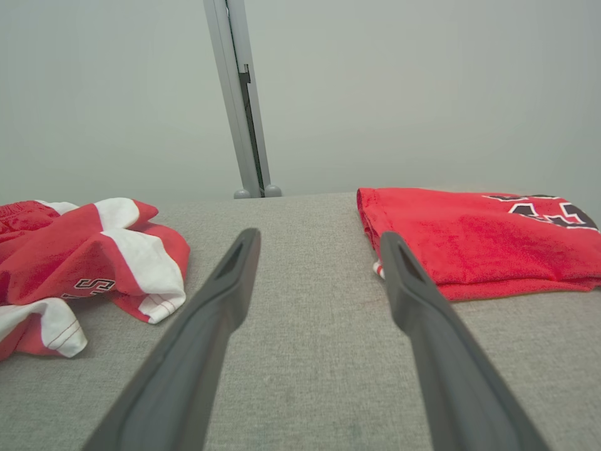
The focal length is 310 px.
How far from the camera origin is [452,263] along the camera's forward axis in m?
0.232

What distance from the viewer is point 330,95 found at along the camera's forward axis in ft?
1.983

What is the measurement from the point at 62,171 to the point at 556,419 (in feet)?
2.974

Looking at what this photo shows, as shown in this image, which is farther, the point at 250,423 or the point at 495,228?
the point at 495,228

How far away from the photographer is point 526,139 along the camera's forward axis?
0.620 meters

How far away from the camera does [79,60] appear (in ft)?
1.932

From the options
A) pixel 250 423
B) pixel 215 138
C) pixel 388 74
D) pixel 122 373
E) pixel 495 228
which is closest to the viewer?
pixel 250 423

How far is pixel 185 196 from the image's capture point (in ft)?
2.397

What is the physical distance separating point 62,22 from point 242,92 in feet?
1.091

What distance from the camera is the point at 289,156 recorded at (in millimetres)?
679

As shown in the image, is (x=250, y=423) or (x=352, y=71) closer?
(x=250, y=423)

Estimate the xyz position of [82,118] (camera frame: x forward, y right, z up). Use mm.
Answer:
(648, -445, 220)

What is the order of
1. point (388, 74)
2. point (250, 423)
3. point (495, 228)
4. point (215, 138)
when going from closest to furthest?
point (250, 423), point (495, 228), point (388, 74), point (215, 138)

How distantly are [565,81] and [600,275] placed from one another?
1.802 ft

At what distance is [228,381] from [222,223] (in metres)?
0.198

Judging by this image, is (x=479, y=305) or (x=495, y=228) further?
(x=495, y=228)

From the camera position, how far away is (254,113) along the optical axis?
63.5 cm

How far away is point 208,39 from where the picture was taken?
21.97 inches

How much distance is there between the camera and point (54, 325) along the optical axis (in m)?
0.206

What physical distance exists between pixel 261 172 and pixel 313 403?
1.932 feet

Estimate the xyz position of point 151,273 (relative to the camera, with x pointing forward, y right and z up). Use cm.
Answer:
(23.6, -11.0, -3.5)

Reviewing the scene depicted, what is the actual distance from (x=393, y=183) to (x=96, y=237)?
1.970 ft

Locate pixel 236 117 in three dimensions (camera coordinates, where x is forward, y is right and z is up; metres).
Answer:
(0.634, -0.129, 0.221)
